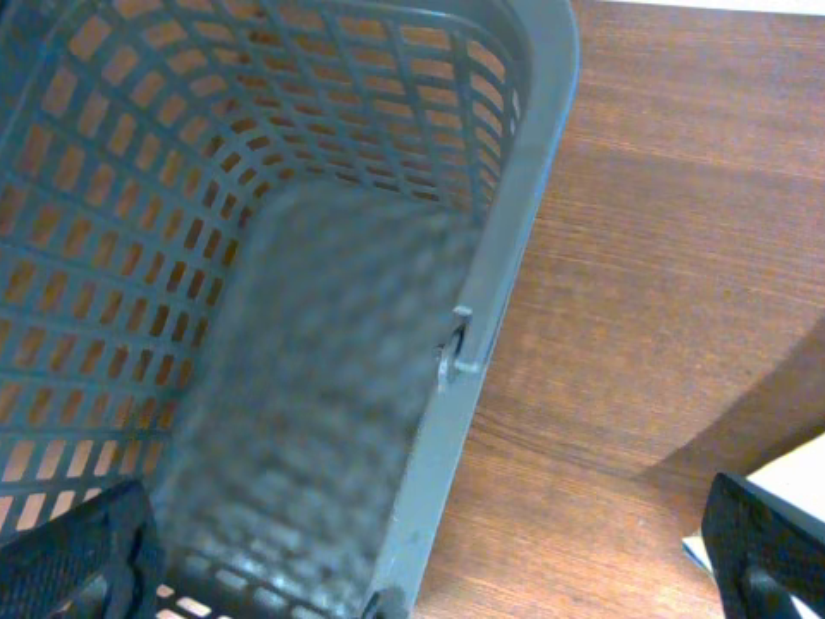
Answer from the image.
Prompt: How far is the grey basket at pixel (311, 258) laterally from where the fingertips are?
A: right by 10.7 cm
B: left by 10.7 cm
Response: B

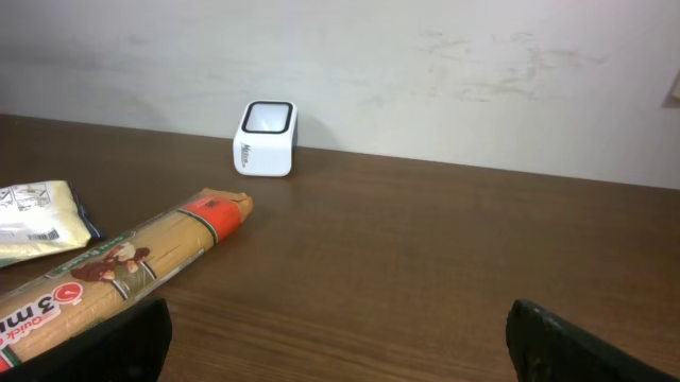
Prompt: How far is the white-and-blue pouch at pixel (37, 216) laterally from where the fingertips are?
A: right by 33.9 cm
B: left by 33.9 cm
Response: B

